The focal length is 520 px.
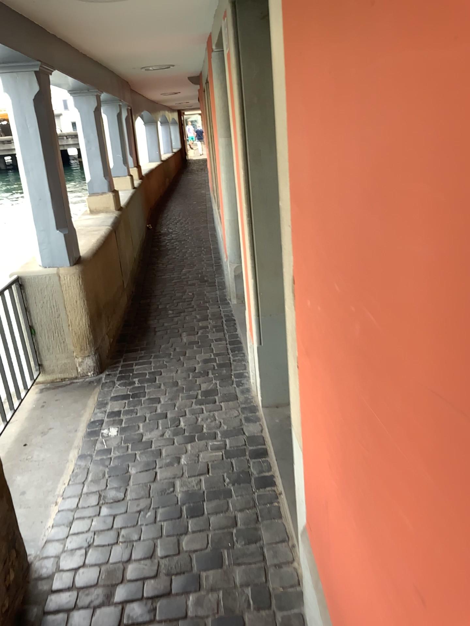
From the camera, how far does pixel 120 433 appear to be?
2.77m

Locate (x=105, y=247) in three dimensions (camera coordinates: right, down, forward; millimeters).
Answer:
(-978, -450, 3965)

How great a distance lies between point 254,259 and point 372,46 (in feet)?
6.67

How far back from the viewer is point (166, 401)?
120 inches

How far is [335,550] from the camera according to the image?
1102 mm

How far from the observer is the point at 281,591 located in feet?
5.67

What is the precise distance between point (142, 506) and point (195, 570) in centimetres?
44

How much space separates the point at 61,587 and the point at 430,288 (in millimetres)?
1854

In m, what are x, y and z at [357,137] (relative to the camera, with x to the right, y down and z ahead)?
(0.16, -0.22, 0.68)

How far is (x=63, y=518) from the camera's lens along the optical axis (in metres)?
2.19

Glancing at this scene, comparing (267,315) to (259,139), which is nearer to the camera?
(259,139)

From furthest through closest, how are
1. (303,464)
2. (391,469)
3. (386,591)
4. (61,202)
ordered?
(61,202) → (303,464) → (386,591) → (391,469)

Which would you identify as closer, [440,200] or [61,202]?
[440,200]

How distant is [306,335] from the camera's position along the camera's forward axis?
3.81 ft

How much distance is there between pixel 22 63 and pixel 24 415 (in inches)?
77.3

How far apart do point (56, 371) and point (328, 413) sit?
272cm

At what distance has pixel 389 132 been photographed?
1.86ft

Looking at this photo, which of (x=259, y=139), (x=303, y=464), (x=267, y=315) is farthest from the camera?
(x=267, y=315)

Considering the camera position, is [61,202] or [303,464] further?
[61,202]

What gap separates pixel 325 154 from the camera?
0.85m

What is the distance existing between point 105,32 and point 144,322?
2.11 metres

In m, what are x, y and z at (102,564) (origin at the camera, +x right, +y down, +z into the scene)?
(-0.48, 0.95, 1.91)

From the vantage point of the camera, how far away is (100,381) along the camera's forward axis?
133 inches
